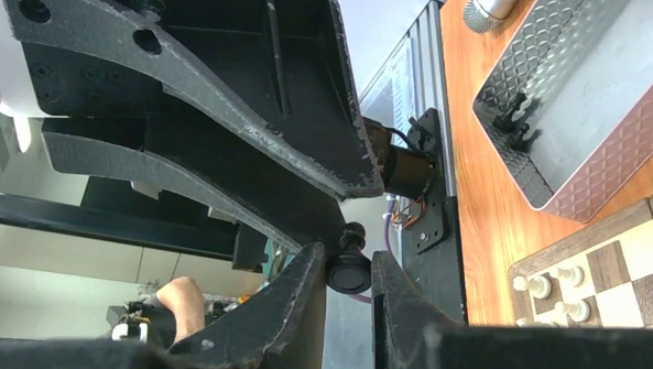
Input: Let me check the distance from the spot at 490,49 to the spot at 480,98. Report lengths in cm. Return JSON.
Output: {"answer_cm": 11.9}
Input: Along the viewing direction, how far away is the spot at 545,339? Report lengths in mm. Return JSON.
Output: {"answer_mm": 32}
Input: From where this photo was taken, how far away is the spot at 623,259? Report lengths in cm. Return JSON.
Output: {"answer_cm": 30.3}
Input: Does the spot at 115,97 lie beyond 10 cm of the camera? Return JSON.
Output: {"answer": true}
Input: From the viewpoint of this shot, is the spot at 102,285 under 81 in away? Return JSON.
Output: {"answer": false}
